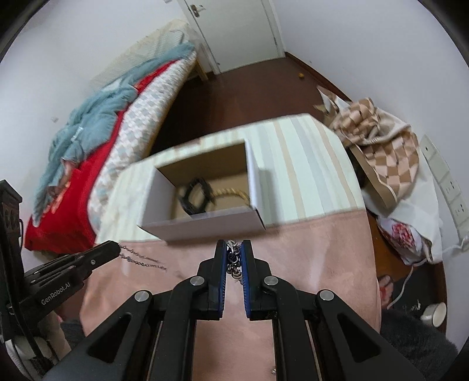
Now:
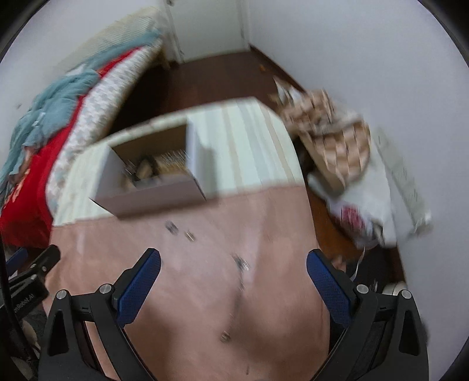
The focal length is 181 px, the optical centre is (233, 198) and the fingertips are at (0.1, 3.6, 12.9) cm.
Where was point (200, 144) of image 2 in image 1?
[256, 166]
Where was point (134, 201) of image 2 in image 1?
[187, 230]
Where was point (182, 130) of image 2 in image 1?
[237, 152]
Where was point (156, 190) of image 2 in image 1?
[213, 220]
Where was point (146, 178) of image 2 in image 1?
[199, 203]
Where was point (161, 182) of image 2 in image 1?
[219, 212]
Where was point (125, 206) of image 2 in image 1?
[175, 234]
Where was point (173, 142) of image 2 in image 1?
[228, 164]
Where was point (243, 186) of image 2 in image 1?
[304, 212]
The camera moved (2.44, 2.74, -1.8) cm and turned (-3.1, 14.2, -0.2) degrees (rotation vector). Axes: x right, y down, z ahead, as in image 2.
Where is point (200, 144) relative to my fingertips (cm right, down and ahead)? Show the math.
Match in image 1: (256, 166)
Lens distortion: too large to triangulate
Depth by eye ≈ 30.8 cm
Right of the camera ≈ -5.9 cm
Down from the camera ≈ -9.6 cm
From the fingertips = (right, down, depth) - fingertips = (-5.9, -9.6, 30.8) - (0.1, 3.6, 12.9) = (-6.0, -13.2, 17.9) cm
Between the fingers? no
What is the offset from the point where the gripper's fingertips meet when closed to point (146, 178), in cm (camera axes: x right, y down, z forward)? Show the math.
Match in image 1: (199, 203)
Lens distortion: too large to triangulate
Depth by eye ≈ 29.2 cm
Right of the camera ≈ -15.3 cm
Down from the camera ≈ -3.7 cm
From the fingertips = (right, down, depth) - fingertips = (-15.3, -3.7, 29.2) - (0.1, 3.6, 12.9) = (-15.4, -7.3, 16.3) cm
Between the fingers? no
